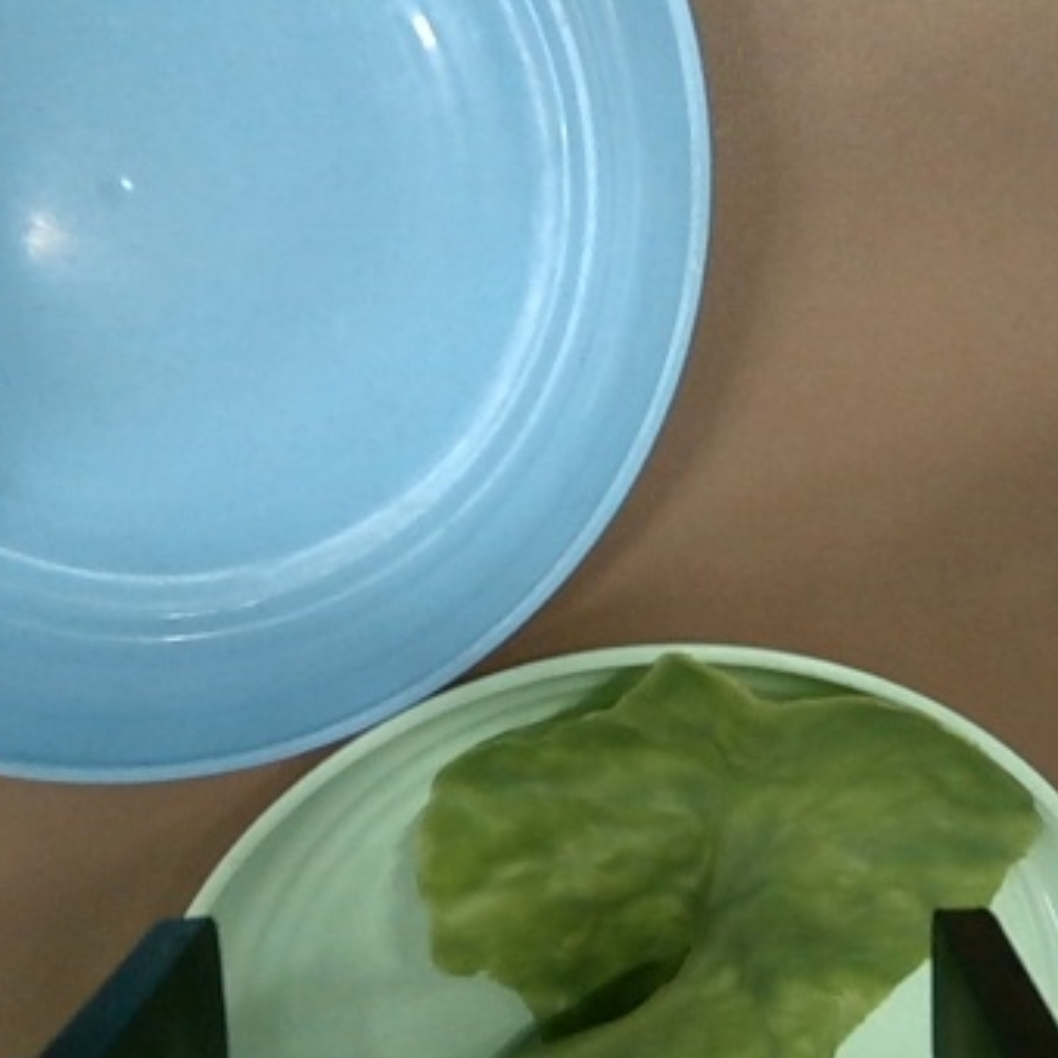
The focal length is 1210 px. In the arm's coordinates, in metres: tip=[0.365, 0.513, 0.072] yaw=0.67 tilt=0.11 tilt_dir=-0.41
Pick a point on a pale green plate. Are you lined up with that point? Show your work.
Pale green plate: pixel (353, 1031)
Spot straight below the gripper: (581, 737)
Error right in the picture ≈ -0.048 m
Error up in the picture ≈ -0.062 m
Picture right, in the arm's axes = (cos(yaw), sin(yaw)) = (cos(0.67), sin(0.67)) = (0.784, 0.621)
Picture up, in the arm's axes = (-sin(yaw), cos(yaw)) = (-0.621, 0.784)
Move = error right · picture right + error up · picture up = -0.048 · (0.784, 0.621) + (-0.062) · (-0.621, 0.784) = (0.001, -0.078) m
Goal = tip + move = (0.365, 0.513) + (0.001, -0.078) = (0.366, 0.435) m
Distance to move = √(0.001² + (-0.078)²) = 0.078 m
Lined up (within 0.02 m)? 0.078 ≥ 0.02, so no
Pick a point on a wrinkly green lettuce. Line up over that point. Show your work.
Wrinkly green lettuce: pixel (698, 866)
Spot straight below the gripper: (581, 737)
Error right in the picture ≈ 0.022 m
Error up in the picture ≈ -0.029 m
Picture right, in the arm's axes = (cos(yaw), sin(yaw)) = (cos(0.67), sin(0.67)) = (0.784, 0.621)
Picture up, in the arm's axes = (-sin(yaw), cos(yaw)) = (-0.621, 0.784)
Move = error right · picture right + error up · picture up = 0.022 · (0.784, 0.621) + (-0.029) · (-0.621, 0.784) = (0.035, -0.009) m
Goal = tip + move = (0.365, 0.513) + (0.035, -0.009) = (0.400, 0.504) m
Distance to move = √(0.035² + (-0.009)²) = 0.036 m
Lined up to begin with (within 0.02 m)? 0.036 ≥ 0.02, so no
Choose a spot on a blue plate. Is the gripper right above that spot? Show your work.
Blue plate: pixel (188, 129)
Spot straight below the gripper: (581, 737)
Error right in the picture ≈ -0.063 m
Error up in the picture ≈ 0.112 m
Picture right, in the arm's axes = (cos(yaw), sin(yaw)) = (cos(0.67), sin(0.67)) = (0.784, 0.621)
Picture up, in the arm's axes = (-sin(yaw), cos(yaw)) = (-0.621, 0.784)
Move = error right · picture right + error up · picture up = -0.063 · (0.784, 0.621) + 0.112 · (-0.621, 0.784) = (-0.119, 0.049) m
Goal = tip + move = (0.365, 0.513) + (-0.119, 0.049) = (0.246, 0.562) m
Distance to move = √((-0.119)² + 0.049²) = 0.129 m
Lined up (within 0.02 m)? 0.129 ≥ 0.02, so no
